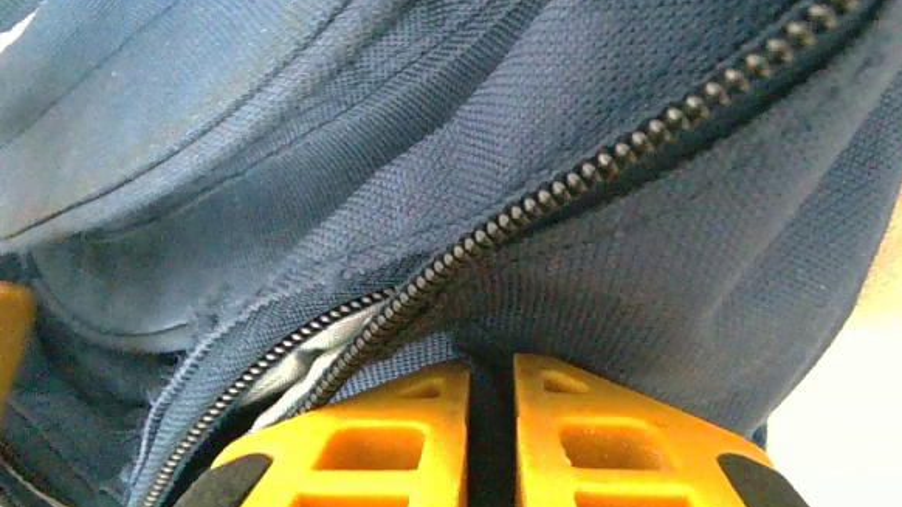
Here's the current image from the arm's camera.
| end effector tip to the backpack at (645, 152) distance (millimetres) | 47 |
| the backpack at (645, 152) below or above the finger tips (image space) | above |
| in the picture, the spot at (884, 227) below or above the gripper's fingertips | above |
